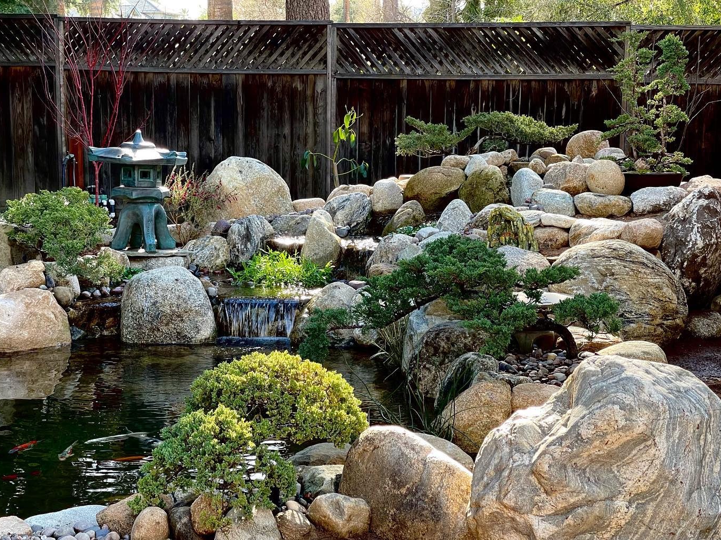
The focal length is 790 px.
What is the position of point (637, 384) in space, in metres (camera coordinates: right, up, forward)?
(0.89, -0.37, 2.54)

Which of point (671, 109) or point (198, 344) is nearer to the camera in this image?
point (198, 344)

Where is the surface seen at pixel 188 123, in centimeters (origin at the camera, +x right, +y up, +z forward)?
(-251, 213, 1159)

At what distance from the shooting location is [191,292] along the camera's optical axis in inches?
295

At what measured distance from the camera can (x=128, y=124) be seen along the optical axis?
456 inches

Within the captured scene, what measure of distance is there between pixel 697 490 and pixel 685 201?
5.64 m

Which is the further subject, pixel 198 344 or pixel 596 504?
pixel 198 344

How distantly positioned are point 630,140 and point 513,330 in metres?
5.66

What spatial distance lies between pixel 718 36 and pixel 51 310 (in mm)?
9204

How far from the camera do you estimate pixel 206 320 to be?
752 cm

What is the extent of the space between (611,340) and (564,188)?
385cm

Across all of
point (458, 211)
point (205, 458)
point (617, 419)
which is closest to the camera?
point (617, 419)

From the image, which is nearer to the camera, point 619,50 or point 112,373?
point 112,373

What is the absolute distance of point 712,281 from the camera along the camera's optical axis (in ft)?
24.4

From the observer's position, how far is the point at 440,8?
59.9ft

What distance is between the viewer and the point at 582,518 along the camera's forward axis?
2514 millimetres

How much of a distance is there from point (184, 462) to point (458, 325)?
291cm

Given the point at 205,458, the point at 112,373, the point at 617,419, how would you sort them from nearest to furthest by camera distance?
the point at 617,419 → the point at 205,458 → the point at 112,373

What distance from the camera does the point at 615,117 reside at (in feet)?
37.2

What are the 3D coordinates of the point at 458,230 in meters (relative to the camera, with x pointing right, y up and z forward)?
(1.10, 0.44, 8.94)

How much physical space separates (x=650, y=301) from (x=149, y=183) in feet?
16.7

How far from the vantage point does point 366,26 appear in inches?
440

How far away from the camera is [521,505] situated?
8.52 ft
